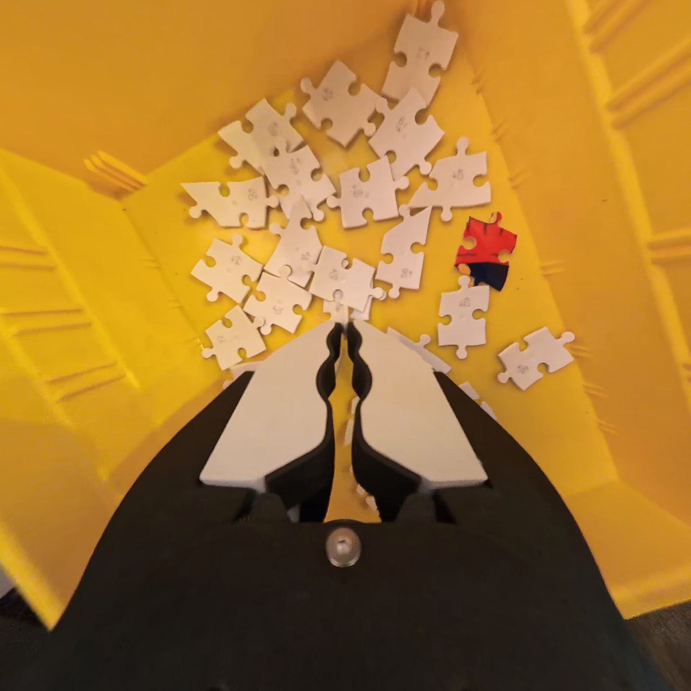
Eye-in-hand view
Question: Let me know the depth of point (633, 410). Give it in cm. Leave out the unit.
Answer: 13.7

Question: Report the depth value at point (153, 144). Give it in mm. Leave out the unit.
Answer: 134

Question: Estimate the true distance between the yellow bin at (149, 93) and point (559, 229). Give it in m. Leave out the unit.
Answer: 0.179

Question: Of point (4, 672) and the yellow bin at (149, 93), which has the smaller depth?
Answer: yellow bin at (149, 93)

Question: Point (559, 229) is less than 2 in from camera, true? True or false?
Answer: false

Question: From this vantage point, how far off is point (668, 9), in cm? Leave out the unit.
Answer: 7.2

